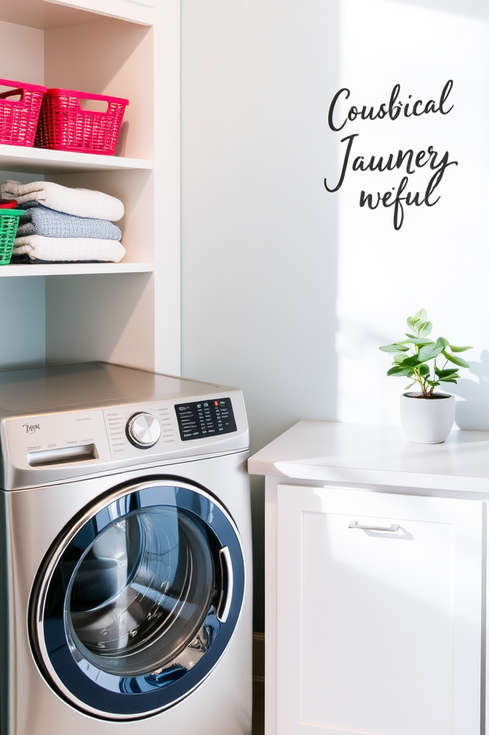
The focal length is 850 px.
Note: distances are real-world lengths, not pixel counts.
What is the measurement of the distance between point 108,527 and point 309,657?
647 mm

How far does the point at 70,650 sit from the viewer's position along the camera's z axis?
77.8 inches

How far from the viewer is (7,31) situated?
2601mm

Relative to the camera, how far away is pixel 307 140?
258 cm

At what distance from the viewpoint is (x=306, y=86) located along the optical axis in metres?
2.56

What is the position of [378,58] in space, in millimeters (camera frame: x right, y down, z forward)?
(400, -924, 2462)

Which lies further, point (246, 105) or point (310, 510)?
point (246, 105)

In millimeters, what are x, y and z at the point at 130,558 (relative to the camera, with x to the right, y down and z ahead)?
(-271, 455, 2075)

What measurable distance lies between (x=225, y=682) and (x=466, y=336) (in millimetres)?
1158

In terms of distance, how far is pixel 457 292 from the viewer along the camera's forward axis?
2.45 meters

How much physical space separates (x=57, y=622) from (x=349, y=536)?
28.5 inches

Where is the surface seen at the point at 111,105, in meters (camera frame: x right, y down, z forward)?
(-0.39, -0.78, 2.49)

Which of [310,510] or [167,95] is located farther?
[167,95]

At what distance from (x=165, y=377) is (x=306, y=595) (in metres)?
0.75

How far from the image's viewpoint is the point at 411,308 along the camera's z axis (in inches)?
98.8

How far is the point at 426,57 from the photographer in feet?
7.89

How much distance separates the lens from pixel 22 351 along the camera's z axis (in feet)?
9.15

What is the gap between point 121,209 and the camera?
2.58m

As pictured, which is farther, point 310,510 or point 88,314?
point 88,314

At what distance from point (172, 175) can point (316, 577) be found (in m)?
1.32

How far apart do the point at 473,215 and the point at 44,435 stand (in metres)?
1.34
